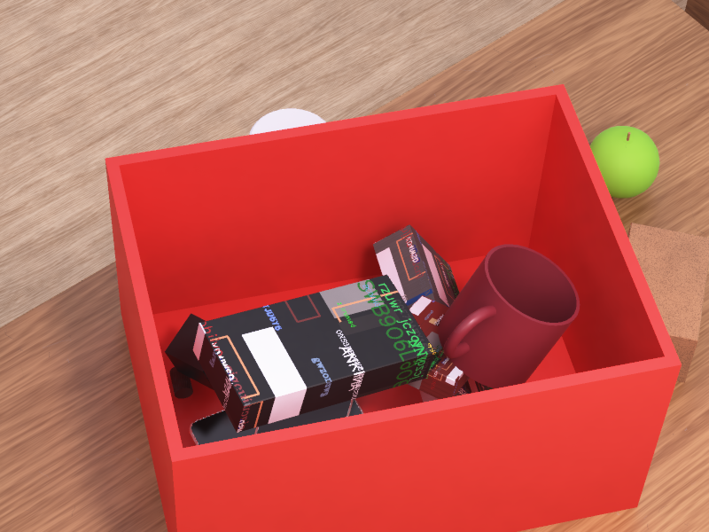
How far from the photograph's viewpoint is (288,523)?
151.9 cm

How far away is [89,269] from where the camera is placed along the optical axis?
8.929 ft

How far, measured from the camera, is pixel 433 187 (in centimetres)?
170.0

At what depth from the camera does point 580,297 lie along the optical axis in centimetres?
167.0

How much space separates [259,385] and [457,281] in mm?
369

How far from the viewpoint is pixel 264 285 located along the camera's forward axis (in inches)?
69.11

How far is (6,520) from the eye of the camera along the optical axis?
1617 mm

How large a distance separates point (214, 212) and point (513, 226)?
0.978ft

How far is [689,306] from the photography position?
1696mm

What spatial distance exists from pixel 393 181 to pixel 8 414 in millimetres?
398

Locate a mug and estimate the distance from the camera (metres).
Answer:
(500, 329), 1.524 metres

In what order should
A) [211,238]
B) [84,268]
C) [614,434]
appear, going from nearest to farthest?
1. [614,434]
2. [211,238]
3. [84,268]

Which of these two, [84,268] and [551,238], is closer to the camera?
[551,238]

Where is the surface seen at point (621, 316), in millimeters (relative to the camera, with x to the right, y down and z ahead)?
(220, 42, 1566)

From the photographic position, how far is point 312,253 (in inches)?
68.24

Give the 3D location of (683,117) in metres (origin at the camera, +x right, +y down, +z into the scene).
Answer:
(0.333, -0.150, 1.923)

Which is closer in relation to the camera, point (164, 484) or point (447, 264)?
point (164, 484)

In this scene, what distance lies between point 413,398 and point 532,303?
0.164m
